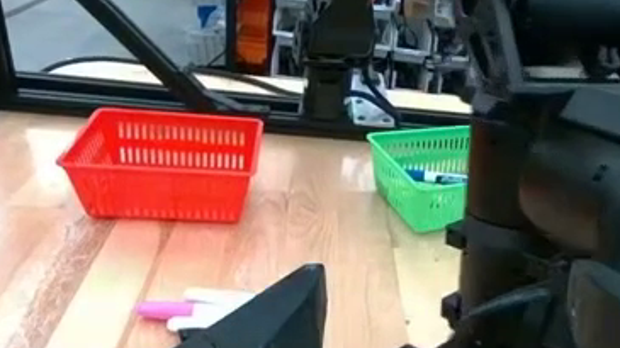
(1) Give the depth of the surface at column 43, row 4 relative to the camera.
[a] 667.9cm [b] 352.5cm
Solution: [b] 352.5cm
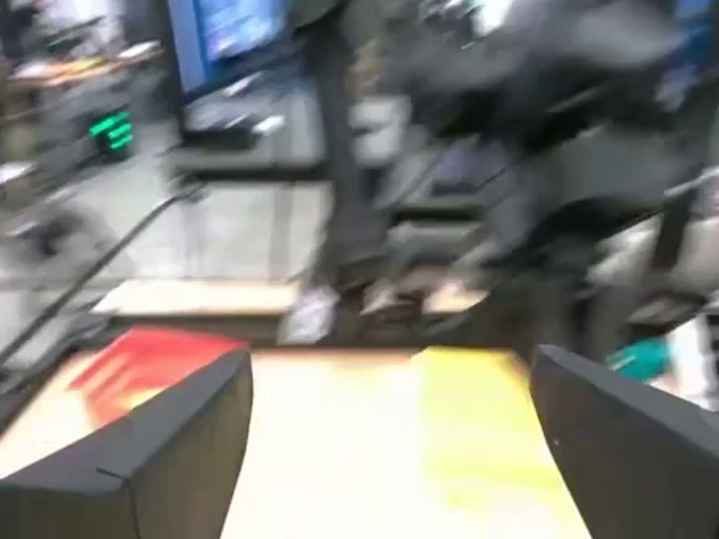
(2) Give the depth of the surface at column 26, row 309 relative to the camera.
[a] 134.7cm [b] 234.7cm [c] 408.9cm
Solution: [b] 234.7cm
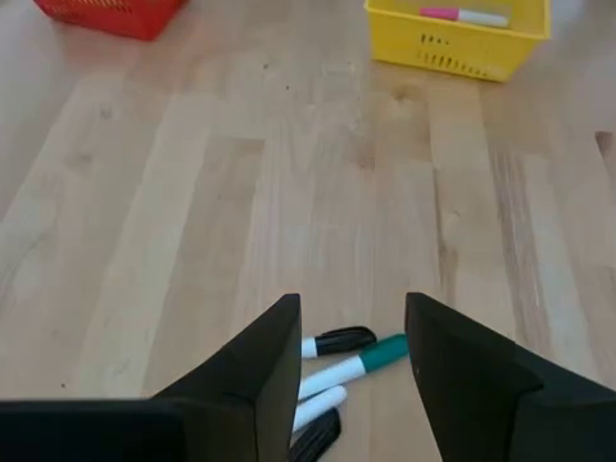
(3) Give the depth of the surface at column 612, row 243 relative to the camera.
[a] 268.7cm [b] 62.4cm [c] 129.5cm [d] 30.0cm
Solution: [d] 30.0cm
